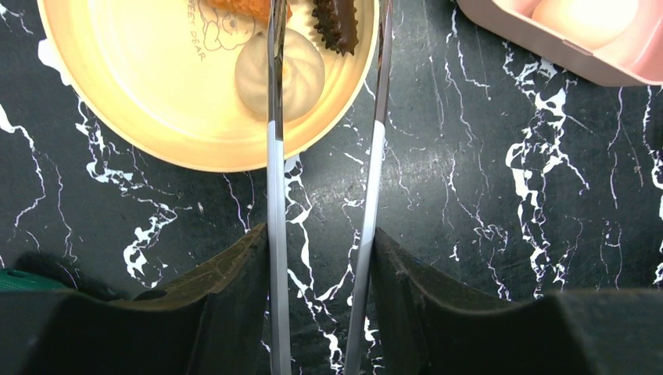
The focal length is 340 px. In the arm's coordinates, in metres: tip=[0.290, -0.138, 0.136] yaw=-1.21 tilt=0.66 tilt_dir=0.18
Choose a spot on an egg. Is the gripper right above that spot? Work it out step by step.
Egg: pixel (590, 21)
Where the gripper would land: (300, 179)
Offset right in the image ≈ 0.184 m
Offset up in the image ≈ 0.109 m
Image right, in the arm's axes = (cos(yaw), sin(yaw)) = (cos(-1.21), sin(-1.21)) = (0.353, -0.936)
Image up, in the arm's axes = (-sin(yaw), cos(yaw)) = (0.936, 0.353)
Move = offset right · image right + offset up · image up = 0.184 · (0.353, -0.936) + 0.109 · (0.936, 0.353) = (0.167, -0.134) m
New position = tip + move = (0.290, -0.138) + (0.167, -0.134) = (0.457, -0.272) m
Distance to move = √(0.167² + (-0.134)²) = 0.214 m
Lined up (within 0.02 m)? 0.214 ≥ 0.02, so no
